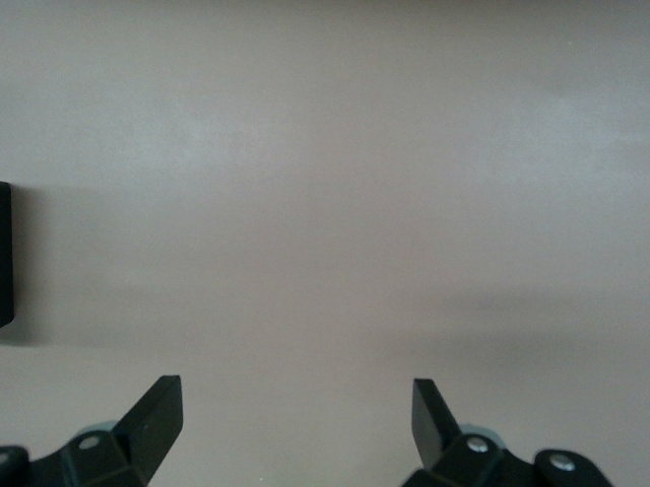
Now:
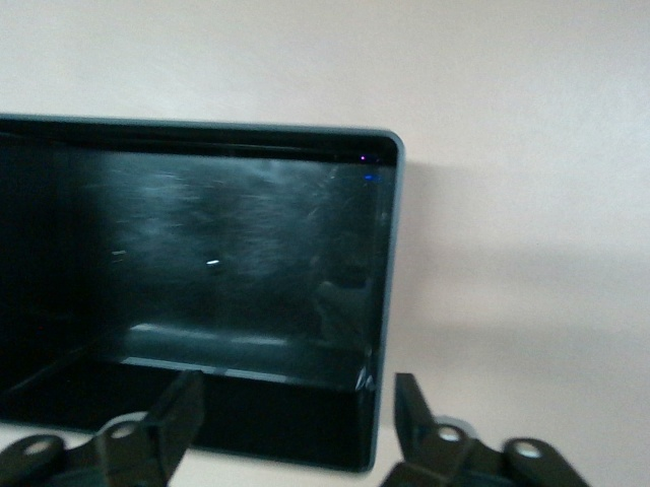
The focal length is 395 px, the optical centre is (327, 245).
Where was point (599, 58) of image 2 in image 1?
[500, 95]
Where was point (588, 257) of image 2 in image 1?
[508, 204]
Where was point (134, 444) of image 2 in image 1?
on the gripper
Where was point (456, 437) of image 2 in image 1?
on the gripper
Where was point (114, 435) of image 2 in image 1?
on the gripper
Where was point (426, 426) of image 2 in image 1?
on the gripper
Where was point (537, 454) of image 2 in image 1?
on the gripper
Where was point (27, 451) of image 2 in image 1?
on the gripper
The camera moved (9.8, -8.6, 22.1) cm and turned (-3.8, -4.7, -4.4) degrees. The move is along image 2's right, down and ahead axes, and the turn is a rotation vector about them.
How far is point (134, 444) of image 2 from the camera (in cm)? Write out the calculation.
Same point in image 1: it moves with the camera, so can't triangulate
Depth ≈ 10.5 cm
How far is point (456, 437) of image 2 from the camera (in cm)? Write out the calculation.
Same point in image 1: it moves with the camera, so can't triangulate
Depth ≈ 10.6 cm
